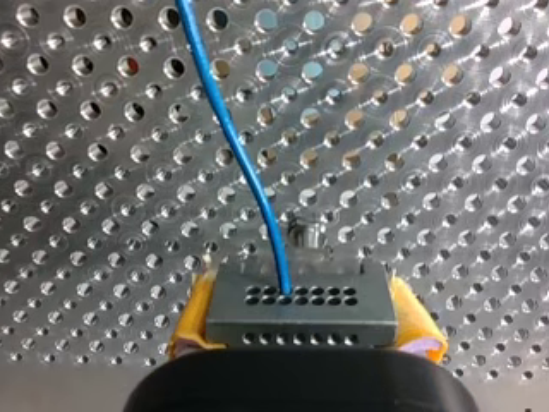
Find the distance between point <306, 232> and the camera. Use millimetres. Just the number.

255

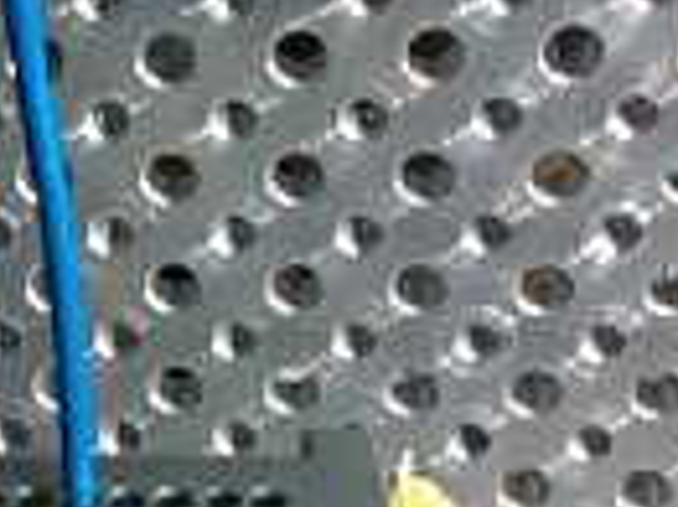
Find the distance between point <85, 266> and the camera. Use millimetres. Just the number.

253

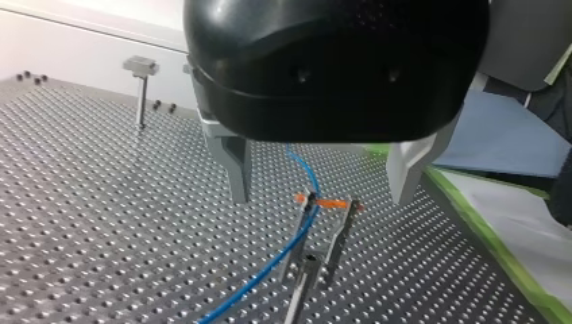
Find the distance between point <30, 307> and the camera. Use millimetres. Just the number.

314

